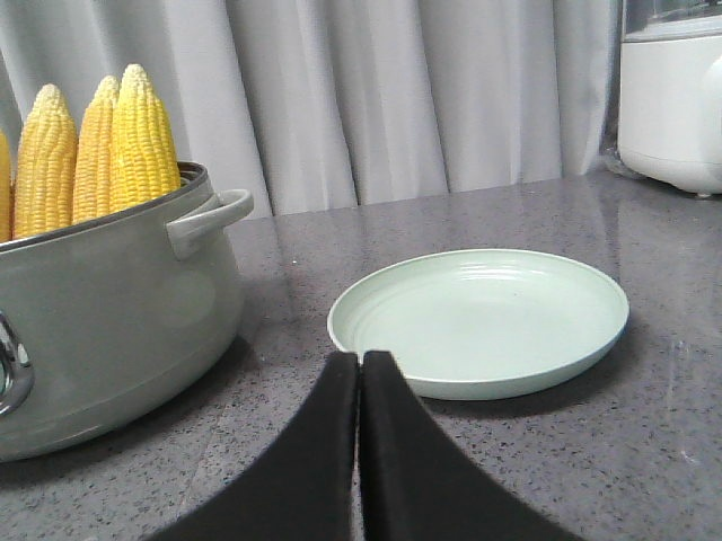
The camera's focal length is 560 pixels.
Between the green plate at pixel (485, 317) and the spot at (480, 476), which is at greater depth? green plate at pixel (485, 317)
Is the spot at (420, 308) out past 20 cm from the camera? Yes.
Can you measure the white appliance at pixel (670, 91) to the spot at (631, 102)? [cm] Just the number. 7.7
Find which of the white appliance at pixel (670, 91) and the pot at pixel (100, 304) lies farther from the camera. white appliance
Q: distance between the spot at (417, 392) and the pot at pixel (100, 304)? [cm] Just the number. 18.2
Checking: how far is the spot at (179, 62) from my camera right now? [cm] Just the number. 72.9
Range to the spot at (445, 178)? [cm] Just the number. 77.9
